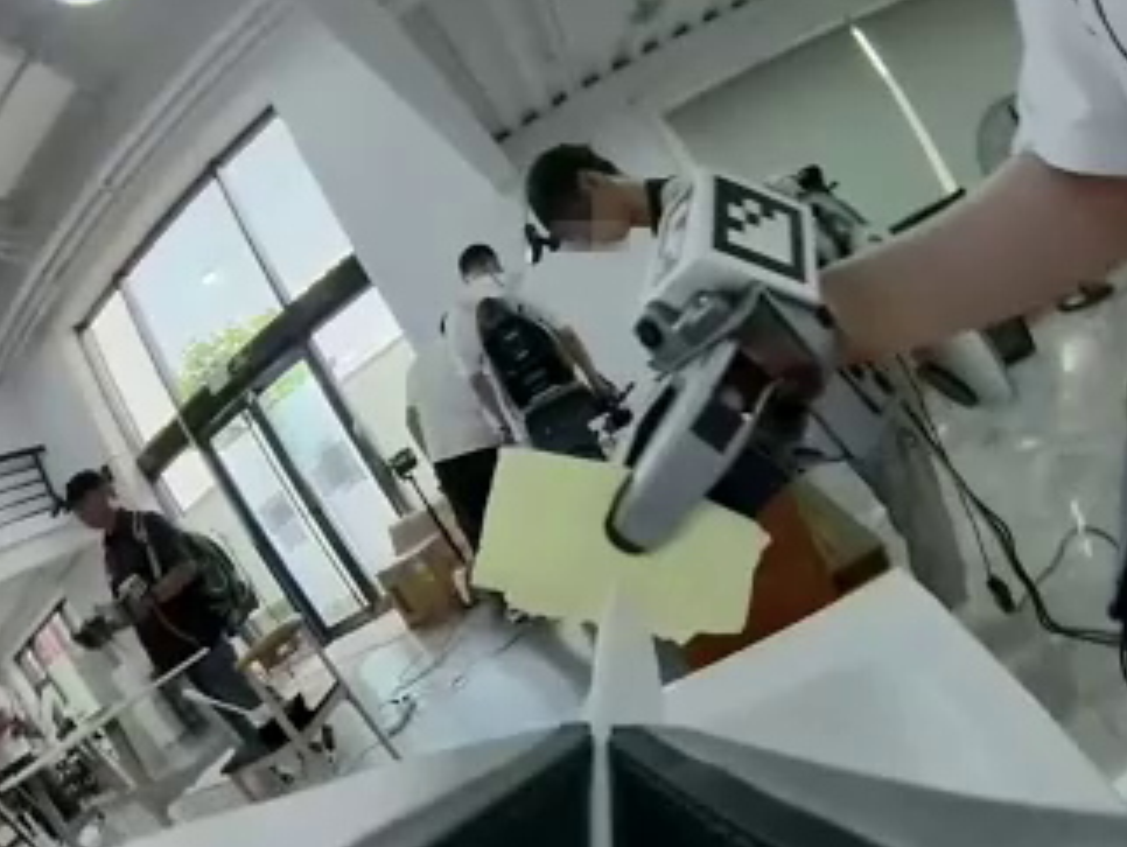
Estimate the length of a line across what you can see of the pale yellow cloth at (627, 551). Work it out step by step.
True size ≈ 12.9 cm
Edge pixels: (488, 520), (751, 579)
Size in pixels = √((751 - 488)² + (579 - 520)²) = 270 px
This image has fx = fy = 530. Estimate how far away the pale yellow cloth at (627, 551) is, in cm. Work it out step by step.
Depth = focal length × true size / size in pixels = 530 × 12.9 / 270 = 25.3 cm
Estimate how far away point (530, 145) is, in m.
3.37
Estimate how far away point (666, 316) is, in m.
0.26
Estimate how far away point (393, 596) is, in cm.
370.8
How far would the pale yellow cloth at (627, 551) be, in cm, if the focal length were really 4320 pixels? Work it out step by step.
Depth = focal length × true size / size in pixels = 4320 × 12.9 / 270 = 206.4 cm
